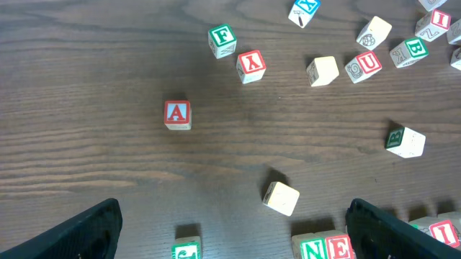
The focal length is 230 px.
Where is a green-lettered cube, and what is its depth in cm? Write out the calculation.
Location: (405, 141)
Endpoints: (400, 155), (411, 130)
Span in pixels = √((411 - 400)² + (155 - 130)²) = 27 px
Real span ≈ 3.6 cm
Depth = focal length × real span / span in pixels = 230 × 3.6 / 27 = 30.7 cm
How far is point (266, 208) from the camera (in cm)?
29.7
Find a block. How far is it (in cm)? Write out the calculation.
Location: (375, 32)
Endpoints: (364, 27), (383, 40)
Span in pixels = √((383 - 364)² + (40 - 27)²) = 23 px
Real span ≈ 3.4 cm
Depth = focal length × real span / span in pixels = 230 × 3.4 / 23 = 34.0 cm
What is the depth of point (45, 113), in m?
0.30
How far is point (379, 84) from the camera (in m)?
0.35
